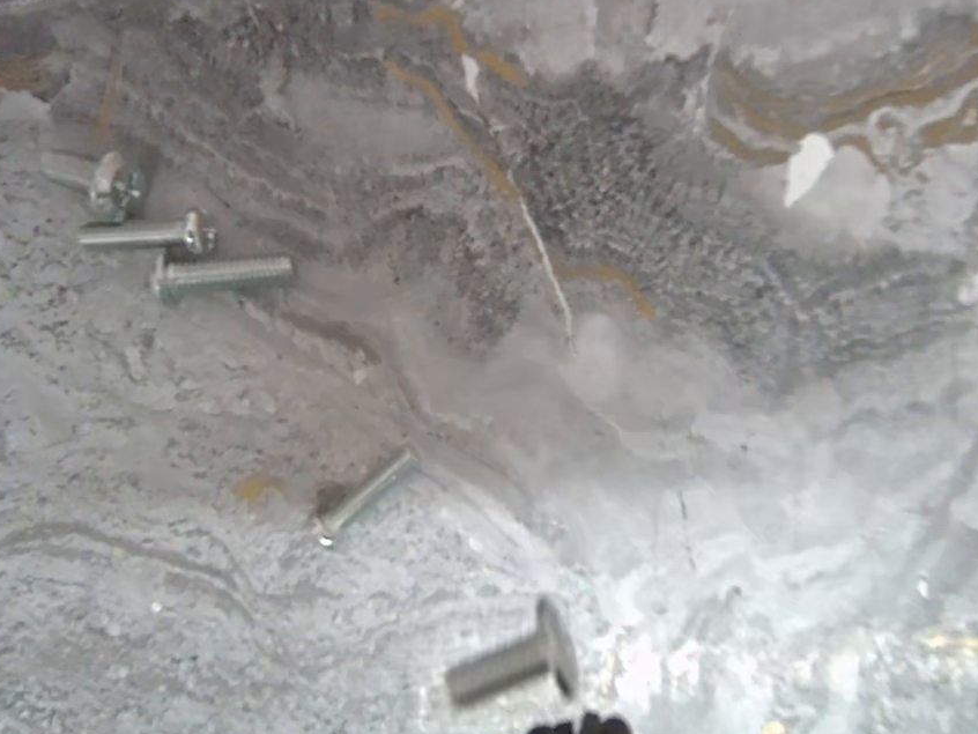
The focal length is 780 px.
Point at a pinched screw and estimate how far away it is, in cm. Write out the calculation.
Position in the image: (191, 237)
Endpoints: (78, 233), (215, 233)
Apparent span = 215 - 78 = 137 px
Actual span ≈ 2.3 cm
Distance = focal length × actual span / apparent span = 780 × 2.3 / 137 = 13.1 cm
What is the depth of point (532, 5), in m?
0.135
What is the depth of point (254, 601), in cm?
14.5
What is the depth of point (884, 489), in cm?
14.7
